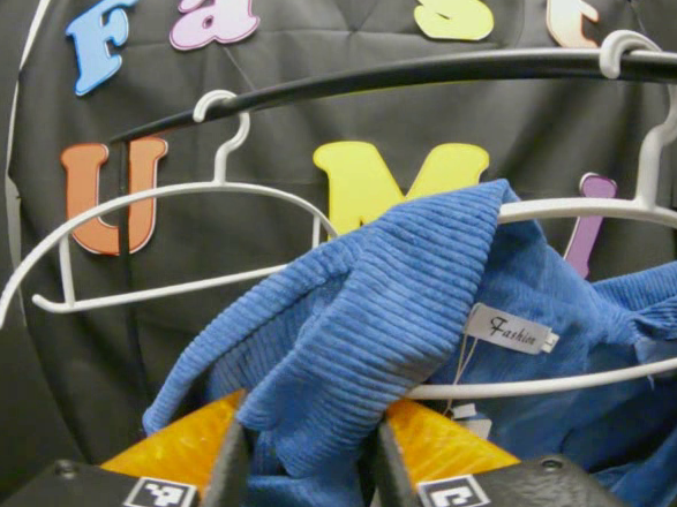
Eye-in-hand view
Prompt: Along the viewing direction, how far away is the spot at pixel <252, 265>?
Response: I'd say 66.9 centimetres.

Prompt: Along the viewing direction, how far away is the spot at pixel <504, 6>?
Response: I'd say 54.8 centimetres.

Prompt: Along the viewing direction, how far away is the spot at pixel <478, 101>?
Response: I'd say 59.7 centimetres.

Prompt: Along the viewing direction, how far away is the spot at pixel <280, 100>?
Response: I'd say 22.3 centimetres.

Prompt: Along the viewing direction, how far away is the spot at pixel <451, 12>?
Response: I'd say 56.1 centimetres.

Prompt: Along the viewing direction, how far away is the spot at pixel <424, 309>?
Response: I'd say 10.8 centimetres.

